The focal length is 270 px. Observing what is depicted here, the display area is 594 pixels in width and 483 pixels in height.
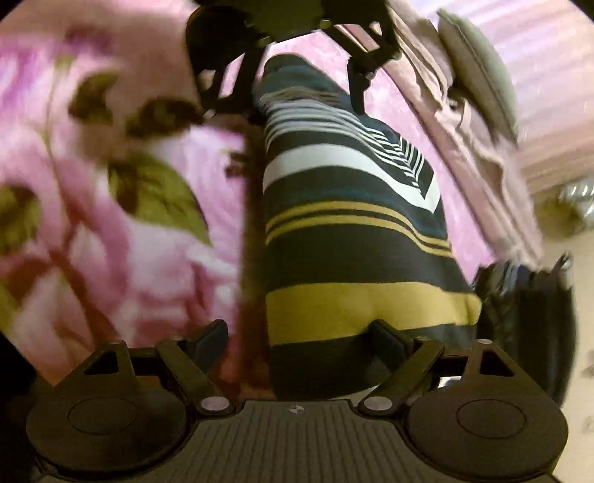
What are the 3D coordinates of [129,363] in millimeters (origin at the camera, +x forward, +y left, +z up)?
(66, 47, -32)

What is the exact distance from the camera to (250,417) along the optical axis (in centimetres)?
5.2

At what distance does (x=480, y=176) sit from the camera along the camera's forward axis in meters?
0.553

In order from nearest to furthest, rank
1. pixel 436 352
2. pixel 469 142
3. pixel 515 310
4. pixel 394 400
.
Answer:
pixel 394 400 → pixel 436 352 → pixel 515 310 → pixel 469 142

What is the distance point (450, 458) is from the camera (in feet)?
0.110

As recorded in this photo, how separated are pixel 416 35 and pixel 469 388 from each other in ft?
2.277

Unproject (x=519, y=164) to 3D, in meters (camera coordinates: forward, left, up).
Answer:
(0.514, -0.601, 0.229)

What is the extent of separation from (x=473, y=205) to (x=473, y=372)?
0.711 meters

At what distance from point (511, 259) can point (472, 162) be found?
346 mm

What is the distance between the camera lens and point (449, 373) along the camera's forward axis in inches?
2.82

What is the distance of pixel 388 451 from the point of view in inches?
1.56

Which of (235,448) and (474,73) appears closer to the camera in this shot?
(235,448)

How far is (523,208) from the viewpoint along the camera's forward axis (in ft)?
1.859

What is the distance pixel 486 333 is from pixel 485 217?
0.367 metres

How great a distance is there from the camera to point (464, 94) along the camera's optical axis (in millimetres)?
513

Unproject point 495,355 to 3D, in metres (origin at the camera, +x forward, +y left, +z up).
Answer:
(0.064, -0.064, -0.032)

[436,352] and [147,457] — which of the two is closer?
[147,457]

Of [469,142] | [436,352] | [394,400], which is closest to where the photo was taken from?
[394,400]

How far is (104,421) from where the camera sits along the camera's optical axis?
1.61 inches

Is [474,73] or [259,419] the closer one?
[259,419]

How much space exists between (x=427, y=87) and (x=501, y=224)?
419 millimetres

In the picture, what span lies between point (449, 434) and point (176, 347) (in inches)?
3.16

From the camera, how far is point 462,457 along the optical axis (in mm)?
33
